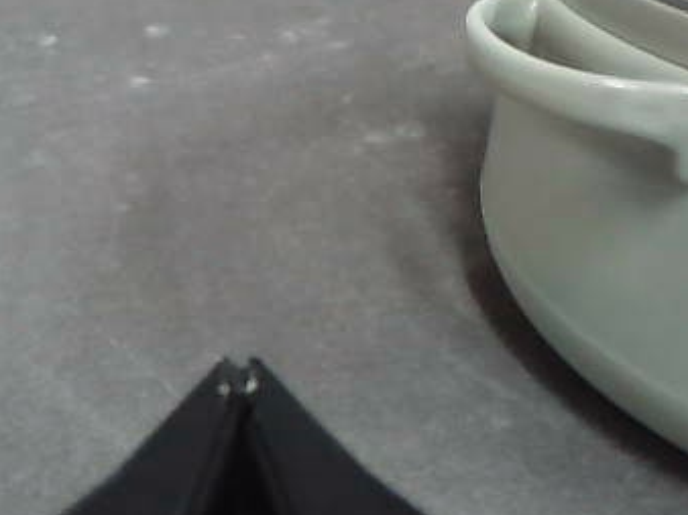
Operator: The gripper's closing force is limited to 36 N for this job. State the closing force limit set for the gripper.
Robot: 36 N
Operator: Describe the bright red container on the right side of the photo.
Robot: The container on the right isn't red; it is a pale grey-green with a rounded body and a thick rim.
Operator: Give me the range from the camera to the pot at column 684, row 263. Use cm. Format: JSON
Robot: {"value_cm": 23.6}
Operator: Report the depth value at the spot at pixel column 560, row 361. Use cm. Format: JSON
Robot: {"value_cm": 31.9}
Operator: Of the spot at pixel column 198, row 125 and the spot at pixel column 526, row 342, which has the smaller depth? Format: JSON
Robot: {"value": "spot at pixel column 526, row 342"}
Operator: Distance of the spot at pixel column 76, row 60 from the lens? Use cm. Format: JSON
Robot: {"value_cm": 50.0}
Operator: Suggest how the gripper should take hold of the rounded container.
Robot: Open the jaws, approach the protruding rim slowly, and grip it gently but firmly to avoid chipping or slipping.
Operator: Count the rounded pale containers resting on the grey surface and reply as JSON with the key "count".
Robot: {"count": 1}
